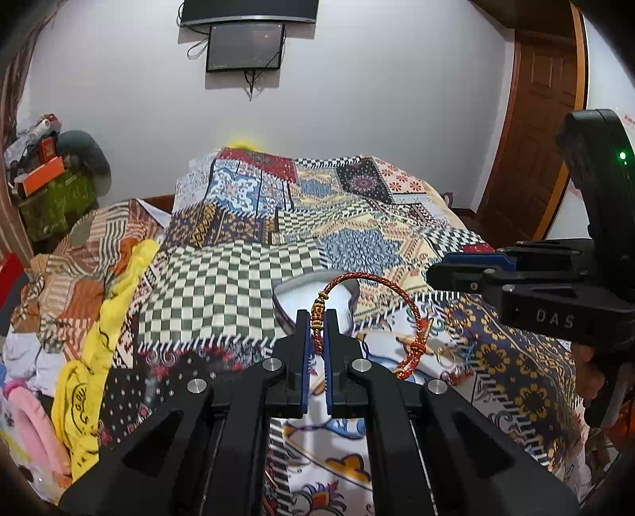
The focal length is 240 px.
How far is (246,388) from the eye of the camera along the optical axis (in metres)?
0.07

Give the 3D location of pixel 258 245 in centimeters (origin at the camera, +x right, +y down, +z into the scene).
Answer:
(-9.6, -1.6, 38.8)

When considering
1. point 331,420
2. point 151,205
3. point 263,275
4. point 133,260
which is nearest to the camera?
point 331,420

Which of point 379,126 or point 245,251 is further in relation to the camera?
point 379,126

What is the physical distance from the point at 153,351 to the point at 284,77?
1.38m

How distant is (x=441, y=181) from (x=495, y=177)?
55.5 centimetres

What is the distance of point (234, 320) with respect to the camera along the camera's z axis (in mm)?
257

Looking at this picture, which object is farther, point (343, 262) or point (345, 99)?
point (345, 99)

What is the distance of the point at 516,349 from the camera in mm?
186

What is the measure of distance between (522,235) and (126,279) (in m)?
2.21

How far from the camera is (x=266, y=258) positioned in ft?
1.14

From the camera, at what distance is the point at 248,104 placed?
1123mm

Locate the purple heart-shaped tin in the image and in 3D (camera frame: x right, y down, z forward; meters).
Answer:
[294, 294], at (-0.028, 0.044, 0.279)

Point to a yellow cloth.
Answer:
(99,337)

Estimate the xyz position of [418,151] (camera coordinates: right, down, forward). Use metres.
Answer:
(0.728, -0.754, 1.552)

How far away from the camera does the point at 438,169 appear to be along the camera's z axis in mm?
1681

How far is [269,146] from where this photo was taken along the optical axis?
1.31 meters

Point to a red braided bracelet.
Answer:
(413,306)

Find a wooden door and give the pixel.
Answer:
[540, 119]

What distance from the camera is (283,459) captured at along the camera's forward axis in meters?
0.14

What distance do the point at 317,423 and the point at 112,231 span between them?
92.4cm
